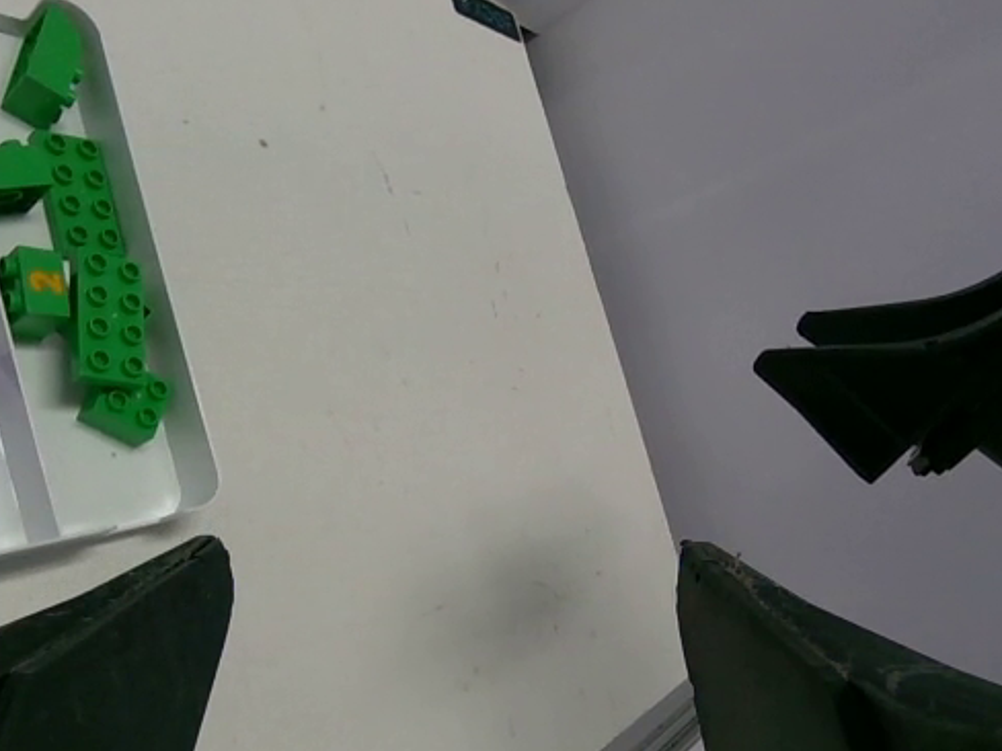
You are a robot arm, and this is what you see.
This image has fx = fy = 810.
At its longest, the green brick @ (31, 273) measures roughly thirty-eight millimetres.
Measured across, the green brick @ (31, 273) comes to twenty-six millimetres.
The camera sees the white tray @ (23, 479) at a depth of three hundred fifty-one millimetres.
